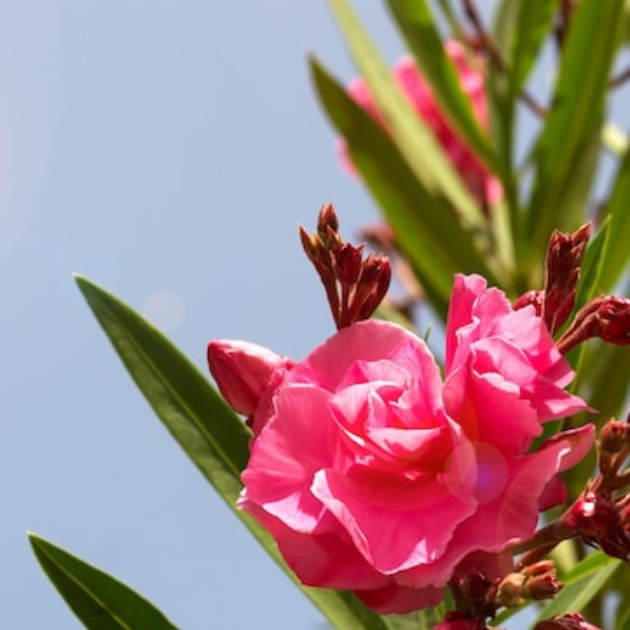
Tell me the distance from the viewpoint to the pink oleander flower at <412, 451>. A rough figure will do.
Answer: 285 mm
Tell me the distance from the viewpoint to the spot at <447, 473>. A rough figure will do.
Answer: 284 mm
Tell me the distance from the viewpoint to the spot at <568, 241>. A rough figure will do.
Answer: 295 mm
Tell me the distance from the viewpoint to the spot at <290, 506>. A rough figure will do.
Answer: 285 mm
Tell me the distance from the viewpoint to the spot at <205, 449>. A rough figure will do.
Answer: 355 mm
